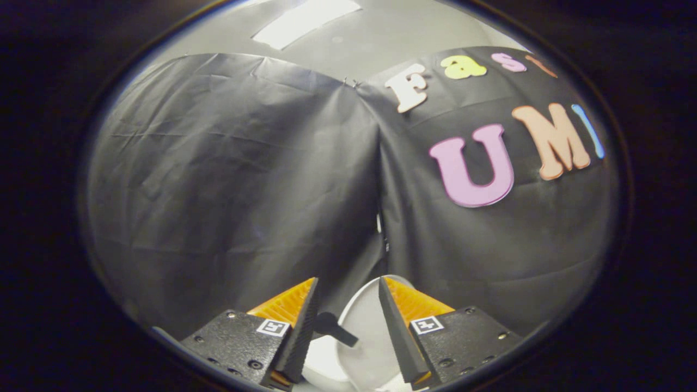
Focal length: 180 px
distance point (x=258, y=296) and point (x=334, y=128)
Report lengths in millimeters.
About 782 mm.
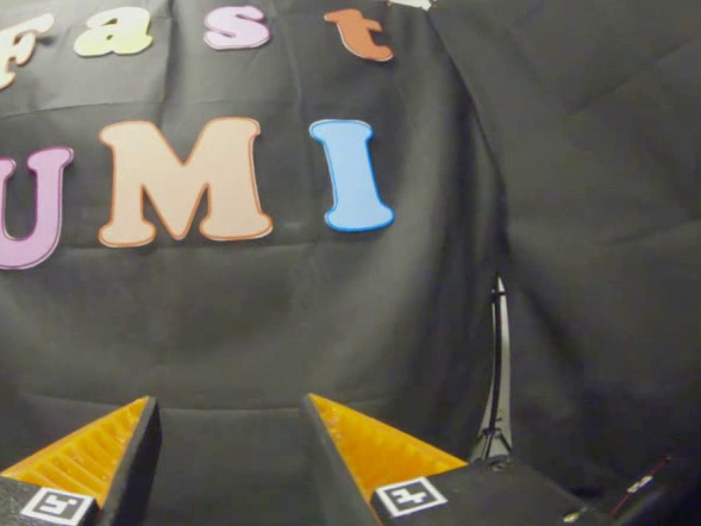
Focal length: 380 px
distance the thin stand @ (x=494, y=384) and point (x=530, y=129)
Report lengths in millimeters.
About 821 mm.
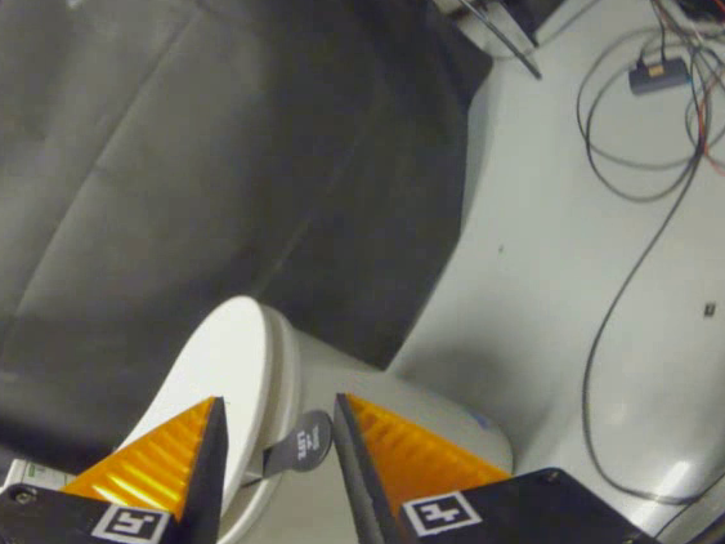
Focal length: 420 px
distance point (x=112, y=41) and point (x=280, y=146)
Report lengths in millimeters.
About 350 mm.
